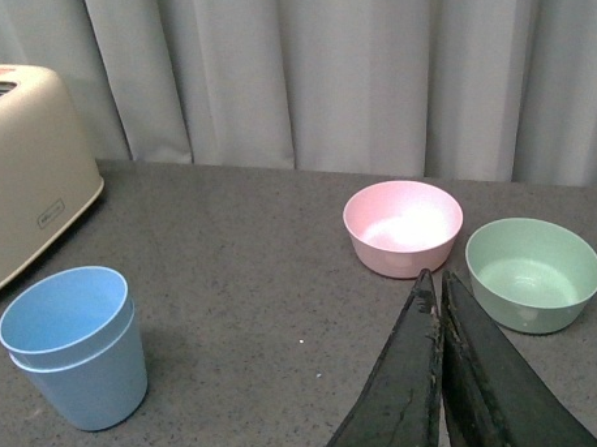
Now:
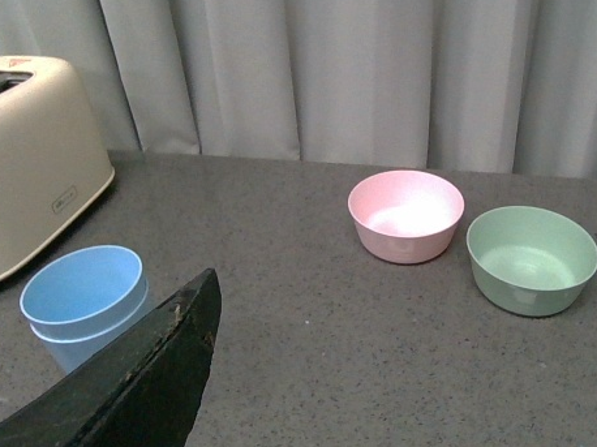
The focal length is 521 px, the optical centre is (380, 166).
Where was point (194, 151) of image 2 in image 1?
[186, 160]
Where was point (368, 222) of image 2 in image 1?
[364, 235]
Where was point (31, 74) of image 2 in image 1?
[16, 85]
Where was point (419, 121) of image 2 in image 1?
[416, 129]
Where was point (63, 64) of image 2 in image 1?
[48, 73]
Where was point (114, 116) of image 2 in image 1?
[103, 125]
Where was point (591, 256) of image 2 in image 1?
[593, 270]
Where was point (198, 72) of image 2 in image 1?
[189, 79]
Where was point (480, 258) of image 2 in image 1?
[479, 273]
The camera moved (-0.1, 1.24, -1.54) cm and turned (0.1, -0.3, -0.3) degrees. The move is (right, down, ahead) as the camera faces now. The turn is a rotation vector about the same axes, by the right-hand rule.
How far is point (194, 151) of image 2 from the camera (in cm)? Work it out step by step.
Same point in image 1: (186, 160)
Lens distortion: small
Without the rotation = (186, 160) rotated by (-0.1, 0.3, 0.3) degrees = (189, 160)
Shift in y = 160 − 151 = 9 px, too small to triangulate
Depth ≈ 73.6 cm
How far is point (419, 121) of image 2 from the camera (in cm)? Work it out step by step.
Same point in image 1: (416, 129)
Lens distortion: small
Without the rotation = (416, 129) rotated by (-0.1, 0.3, 0.3) degrees = (419, 130)
Shift in y = 130 − 121 = 9 px, too small to triangulate
Depth ≈ 66.7 cm
